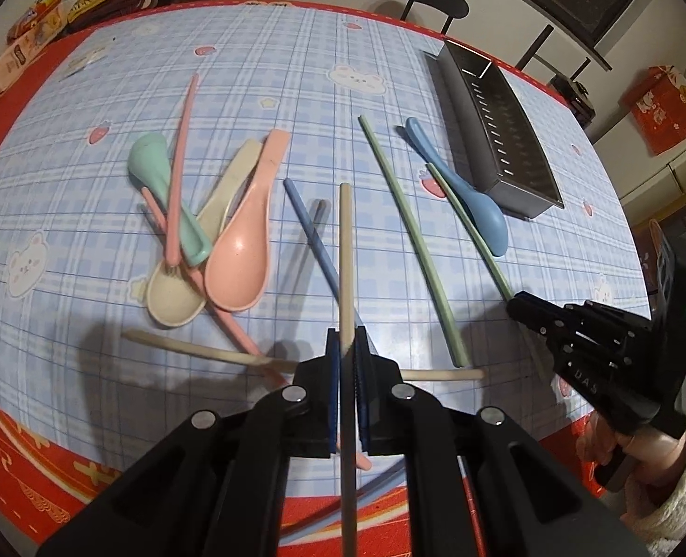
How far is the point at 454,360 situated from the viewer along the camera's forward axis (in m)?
0.187

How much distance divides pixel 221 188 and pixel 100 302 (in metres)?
0.116

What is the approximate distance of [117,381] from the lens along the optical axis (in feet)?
0.435

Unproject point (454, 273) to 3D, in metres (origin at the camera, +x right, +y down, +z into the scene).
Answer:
(0.086, -0.004, 0.210)

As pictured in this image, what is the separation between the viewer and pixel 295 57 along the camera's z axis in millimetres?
255

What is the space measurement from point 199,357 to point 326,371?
10.4 centimetres

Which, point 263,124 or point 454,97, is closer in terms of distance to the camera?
point 263,124

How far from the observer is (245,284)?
15.7 centimetres

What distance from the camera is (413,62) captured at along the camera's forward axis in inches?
11.97

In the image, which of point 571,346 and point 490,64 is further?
point 490,64

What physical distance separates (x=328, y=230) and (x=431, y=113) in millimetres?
196

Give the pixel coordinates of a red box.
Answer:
(667, 108)

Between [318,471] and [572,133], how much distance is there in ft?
2.220

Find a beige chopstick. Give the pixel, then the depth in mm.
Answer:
[345,257], 132 mm

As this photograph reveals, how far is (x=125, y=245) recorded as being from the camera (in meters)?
0.158

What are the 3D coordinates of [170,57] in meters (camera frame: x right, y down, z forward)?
(-0.208, -0.263, 0.221)

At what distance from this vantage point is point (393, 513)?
145mm

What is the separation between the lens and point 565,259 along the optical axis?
0.253 metres

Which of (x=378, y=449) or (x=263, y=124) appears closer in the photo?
(x=378, y=449)
